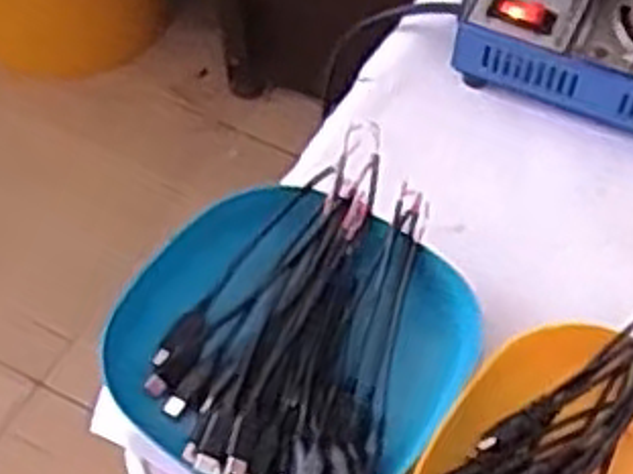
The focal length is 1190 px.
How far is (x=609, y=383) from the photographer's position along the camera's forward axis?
1.579 ft

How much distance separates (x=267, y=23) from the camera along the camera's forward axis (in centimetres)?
116.3

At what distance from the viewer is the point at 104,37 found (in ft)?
4.18

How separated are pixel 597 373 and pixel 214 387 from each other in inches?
6.20

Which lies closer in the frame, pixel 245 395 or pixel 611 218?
pixel 245 395

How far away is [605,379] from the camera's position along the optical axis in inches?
18.97

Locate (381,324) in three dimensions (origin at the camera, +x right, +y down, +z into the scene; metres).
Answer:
(0.028, 0.037, 0.503)

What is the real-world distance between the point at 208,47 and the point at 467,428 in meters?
0.90

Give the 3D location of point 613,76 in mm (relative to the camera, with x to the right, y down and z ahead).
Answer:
(142, -77, 569)

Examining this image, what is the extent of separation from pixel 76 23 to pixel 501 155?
0.77 meters

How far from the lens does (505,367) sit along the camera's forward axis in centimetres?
47.9

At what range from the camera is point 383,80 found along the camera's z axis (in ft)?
2.00

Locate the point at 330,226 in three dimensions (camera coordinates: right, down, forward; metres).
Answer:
(0.006, -0.004, 0.514)

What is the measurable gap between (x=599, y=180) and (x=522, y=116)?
0.05 metres

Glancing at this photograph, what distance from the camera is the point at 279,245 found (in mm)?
522

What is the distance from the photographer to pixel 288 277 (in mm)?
508

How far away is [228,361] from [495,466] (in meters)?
0.12

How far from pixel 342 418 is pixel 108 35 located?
34.36 inches

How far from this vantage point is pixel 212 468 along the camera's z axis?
46.5cm
